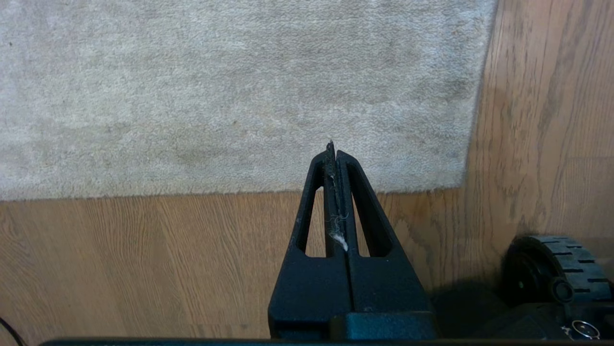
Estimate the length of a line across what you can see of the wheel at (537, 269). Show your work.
Physical size ≈ 13.9 cm
Opposite edges: (502, 271), (599, 266)
Size in pixels = √((599 − 502)² + (271 − 266)²) = 97 px
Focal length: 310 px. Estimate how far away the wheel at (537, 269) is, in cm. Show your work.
Distance = focal length × physical size ÷ size in pixels = 310 × 13.9 ÷ 97 = 44.4 cm
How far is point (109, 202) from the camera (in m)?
0.525
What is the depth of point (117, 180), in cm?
49.7
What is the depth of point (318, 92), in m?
0.431
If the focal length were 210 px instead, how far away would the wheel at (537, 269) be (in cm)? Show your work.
Distance = focal length × physical size ÷ size in pixels = 210 × 13.9 ÷ 97 = 30.1 cm
